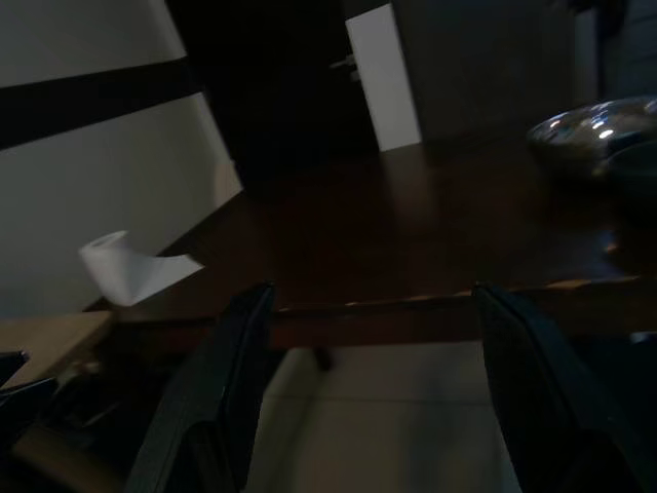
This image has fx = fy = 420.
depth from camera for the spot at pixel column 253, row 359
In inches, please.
3.2
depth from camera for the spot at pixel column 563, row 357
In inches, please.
2.9
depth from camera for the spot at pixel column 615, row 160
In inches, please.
16.4
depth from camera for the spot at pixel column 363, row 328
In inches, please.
16.7
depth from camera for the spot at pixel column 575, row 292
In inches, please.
13.3
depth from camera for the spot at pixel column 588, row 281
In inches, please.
13.0
